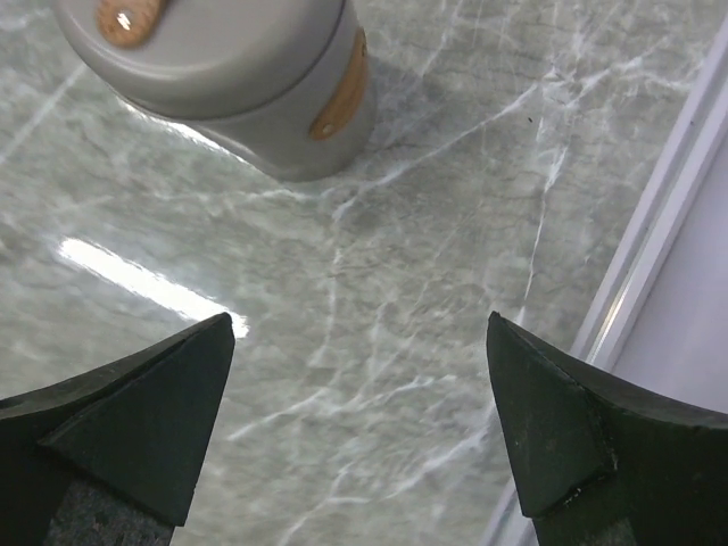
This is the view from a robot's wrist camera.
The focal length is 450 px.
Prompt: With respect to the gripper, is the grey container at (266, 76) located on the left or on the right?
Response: left

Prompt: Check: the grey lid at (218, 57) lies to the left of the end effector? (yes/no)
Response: yes

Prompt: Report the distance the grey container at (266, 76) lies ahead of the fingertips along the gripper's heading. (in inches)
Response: 2.8 inches

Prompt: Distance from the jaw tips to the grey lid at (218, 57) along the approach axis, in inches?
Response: 2.7 inches

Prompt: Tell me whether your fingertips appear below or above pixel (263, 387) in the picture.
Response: above

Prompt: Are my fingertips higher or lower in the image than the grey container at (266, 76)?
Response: lower

